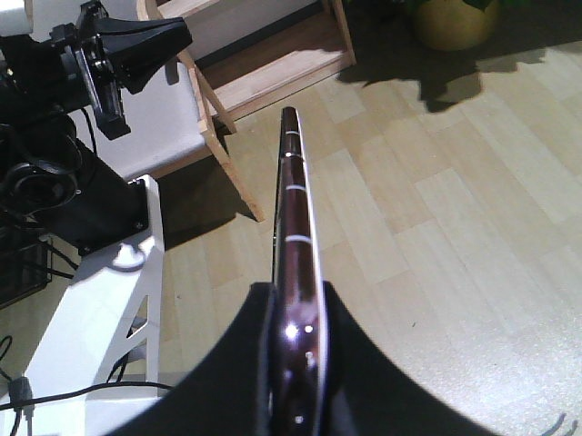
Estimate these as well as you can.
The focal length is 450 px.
Query: Pixel x=526, y=89 — depth? Use a full sentence.
Result: The image puts pixel x=526, y=89 at a depth of 1.42 meters.
Query: Which is farther away in this picture, pixel x=458, y=221 or pixel x=457, y=46? Use a full sentence.
Result: Comparing pixel x=457, y=46 and pixel x=458, y=221, the more distant object is pixel x=457, y=46.
Query: Which is the more distant of pixel x=55, y=94 and pixel x=34, y=311? Use a full sentence.
Result: Comparing how far pixel x=55, y=94 and pixel x=34, y=311 are from the camera, the farther is pixel x=34, y=311.
Query: Would you say pixel x=234, y=242 sits under 3 meters away from the camera? Return a boolean.
Result: True
Query: distance camera pixel x=449, y=394
Use a full sentence.
Result: From the viewpoint of this photo, pixel x=449, y=394 is 1.03 meters away.
Query: dist pixel x=55, y=94 to pixel x=526, y=89? Use a full sentence.
Result: In the real scene, pixel x=55, y=94 and pixel x=526, y=89 are separated by 1.41 meters, point to point.
Query: Distance of pixel x=457, y=46 relative to pixel x=34, y=311? Use a full sentence.
Result: Taking depth into account, pixel x=34, y=311 and pixel x=457, y=46 are 1.70 meters apart.
